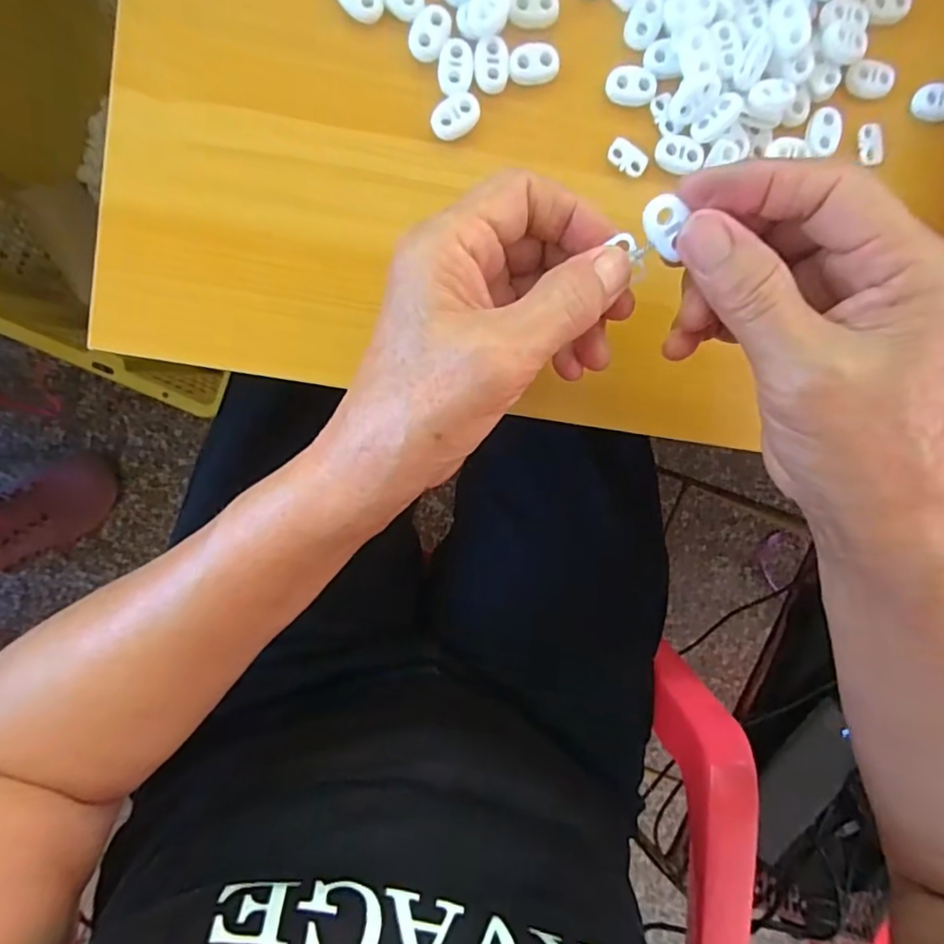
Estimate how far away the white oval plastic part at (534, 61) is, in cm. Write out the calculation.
Edges: (509, 64), (560, 64)
Real size ~ 2.3 cm
Size in pixels = 560 - 509 = 51 px
Focal length ~ 550 px
Distance from the camera = focal length * real size / size in pixels = 550 * 2.3 / 51 = 24.8 cm
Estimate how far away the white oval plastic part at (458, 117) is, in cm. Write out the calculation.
Edges: (430, 117), (480, 117)
Real size ~ 2.2 cm
Size in pixels = 480 - 430 = 50 px
Distance from the camera = focal length * real size / size in pixels = 550 * 2.2 / 50 = 24.2 cm
